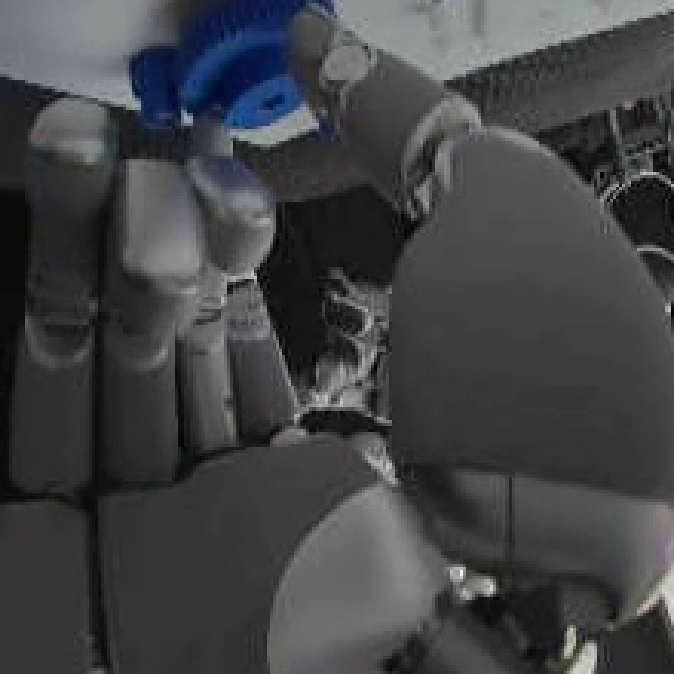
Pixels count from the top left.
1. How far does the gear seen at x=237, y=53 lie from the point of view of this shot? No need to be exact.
Around 11 centimeters
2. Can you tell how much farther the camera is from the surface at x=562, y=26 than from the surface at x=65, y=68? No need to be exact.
Around 6 centimeters
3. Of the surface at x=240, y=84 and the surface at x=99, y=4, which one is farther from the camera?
The surface at x=240, y=84
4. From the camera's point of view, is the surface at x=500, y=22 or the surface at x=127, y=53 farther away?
The surface at x=500, y=22
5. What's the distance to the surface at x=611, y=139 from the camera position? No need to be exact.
Around 92 centimeters
